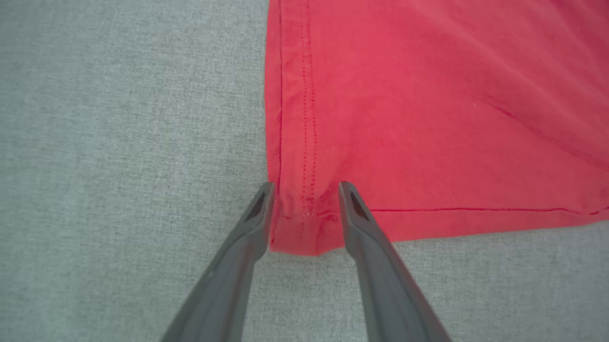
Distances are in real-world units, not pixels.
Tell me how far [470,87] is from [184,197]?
0.576 ft

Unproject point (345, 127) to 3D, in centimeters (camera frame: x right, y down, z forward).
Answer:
(2.3, -2.0, 12.7)

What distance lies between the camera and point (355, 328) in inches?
4.31

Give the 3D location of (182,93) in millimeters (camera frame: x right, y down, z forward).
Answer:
(-64, -37, 122)

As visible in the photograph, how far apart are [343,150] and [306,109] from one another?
0.03m

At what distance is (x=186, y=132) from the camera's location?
118mm

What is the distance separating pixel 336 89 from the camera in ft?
0.43

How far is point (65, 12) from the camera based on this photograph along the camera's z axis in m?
0.13

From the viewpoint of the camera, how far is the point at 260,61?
0.13 meters

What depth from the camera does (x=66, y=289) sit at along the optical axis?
0.339 feet

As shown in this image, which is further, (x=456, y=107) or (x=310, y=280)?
(x=456, y=107)

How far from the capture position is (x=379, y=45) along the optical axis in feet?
0.47

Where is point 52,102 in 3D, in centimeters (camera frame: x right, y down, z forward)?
(-13.3, -3.2, 11.7)

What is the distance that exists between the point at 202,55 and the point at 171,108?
0.114ft

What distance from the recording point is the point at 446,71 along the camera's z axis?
0.14 metres

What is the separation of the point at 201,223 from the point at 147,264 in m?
0.03

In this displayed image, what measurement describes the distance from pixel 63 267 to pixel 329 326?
129 millimetres

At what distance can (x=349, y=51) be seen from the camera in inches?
5.48

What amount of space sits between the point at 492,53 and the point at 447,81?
0.04 metres

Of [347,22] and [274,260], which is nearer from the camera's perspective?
[274,260]

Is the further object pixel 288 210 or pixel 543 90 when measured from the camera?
pixel 543 90
